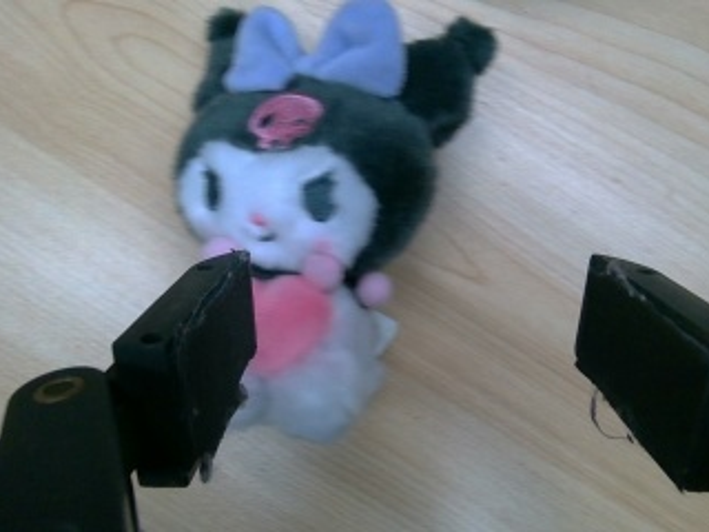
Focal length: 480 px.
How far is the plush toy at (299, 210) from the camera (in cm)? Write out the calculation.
Actual size ≈ 6.2 cm
Opposite edges: (179, 182), (409, 236)
Size in pixels = √((409 - 179)² + (236 - 182)²) = 236 px
Distance = focal length · actual size / size in pixels = 480 · 6.2 / 236 = 12.6 cm
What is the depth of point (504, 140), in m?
0.170
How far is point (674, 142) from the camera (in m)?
0.172
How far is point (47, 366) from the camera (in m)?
0.163
